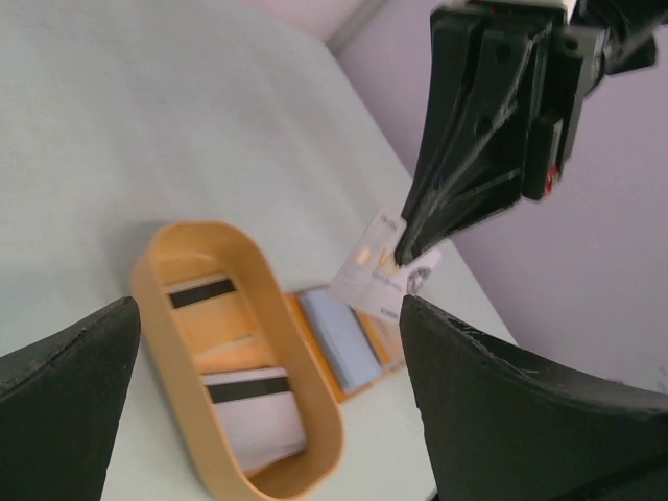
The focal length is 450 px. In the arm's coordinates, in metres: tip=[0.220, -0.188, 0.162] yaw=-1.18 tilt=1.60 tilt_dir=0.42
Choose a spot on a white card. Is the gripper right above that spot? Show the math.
White card: pixel (371, 286)
Spot straight below the gripper: (92, 437)
Error right in the picture ≈ 0.085 m
Error up in the picture ≈ 0.061 m
Picture right, in the arm's axes = (cos(yaw), sin(yaw)) = (cos(-1.18), sin(-1.18)) = (0.381, -0.925)
Picture up, in the arm's axes = (-sin(yaw), cos(yaw)) = (0.925, 0.381)
Move = error right × picture right + error up × picture up = 0.085 × (0.381, -0.925) + 0.061 × (0.925, 0.381) = (0.089, -0.055) m
New position = tip + move = (0.220, -0.188) + (0.089, -0.055) = (0.309, -0.243) m
Length of the move = √(0.089² + (-0.055)²) = 0.105 m
Lined up (within 0.02 m)? 0.105 ≥ 0.02, so no
